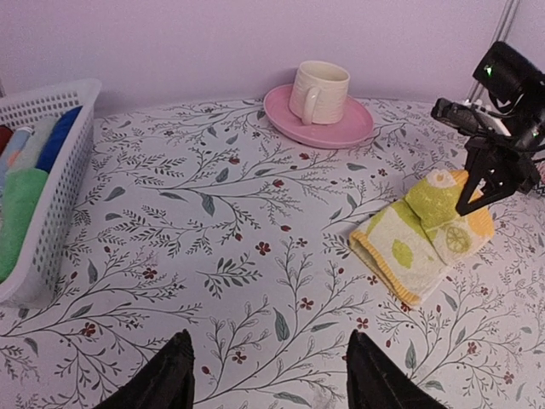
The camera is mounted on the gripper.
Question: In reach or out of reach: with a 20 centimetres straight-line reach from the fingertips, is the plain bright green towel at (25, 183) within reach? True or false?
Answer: false

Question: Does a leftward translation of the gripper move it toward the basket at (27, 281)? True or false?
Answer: true

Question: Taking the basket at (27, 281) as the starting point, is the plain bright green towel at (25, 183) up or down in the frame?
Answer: up

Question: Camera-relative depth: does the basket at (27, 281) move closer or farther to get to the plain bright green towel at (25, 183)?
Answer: farther

